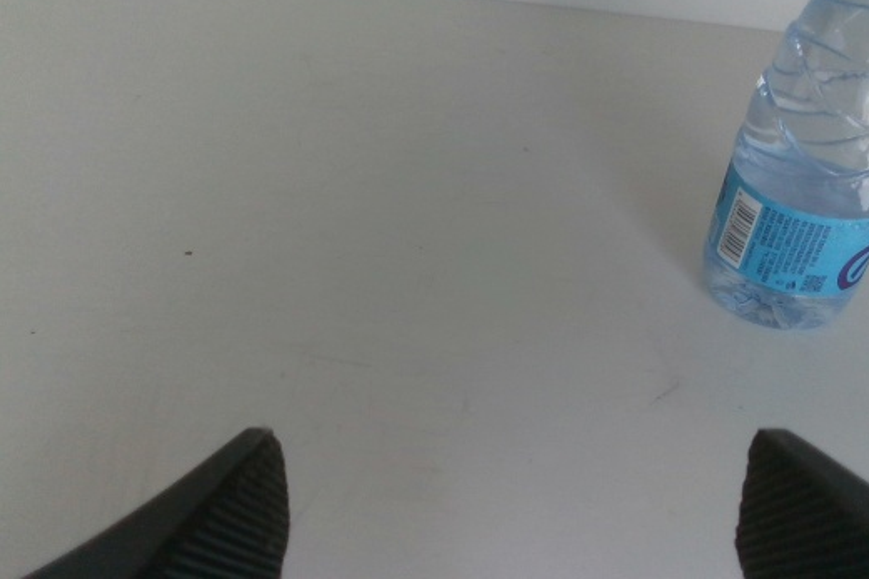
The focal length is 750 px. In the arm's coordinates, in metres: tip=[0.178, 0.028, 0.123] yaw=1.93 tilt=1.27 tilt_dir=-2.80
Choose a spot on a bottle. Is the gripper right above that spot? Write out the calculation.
Bottle: pixel (833, 135)
Where the gripper would land: below the picture
Error right in the picture ≈ 0.117 m
Error up in the picture ≈ 0.164 m
Picture right, in the arm's axes = (cos(yaw), sin(yaw)) = (cos(1.93), sin(1.93)) = (-0.352, 0.936)
Picture up, in the arm's axes = (-sin(yaw), cos(yaw)) = (-0.936, -0.352)
Move = error right · picture right + error up · picture up = 0.117 · (-0.352, 0.936) + 0.164 · (-0.936, -0.352) = (-0.195, 0.052) m
Target = tip + move = (0.178, 0.028) + (-0.195, 0.052) = (-0.017, 0.080) m
Distance to move = √((-0.195)² + 0.052²) = 0.202 m
Lined up (within 0.02 m)? 0.202 ≥ 0.02, so no
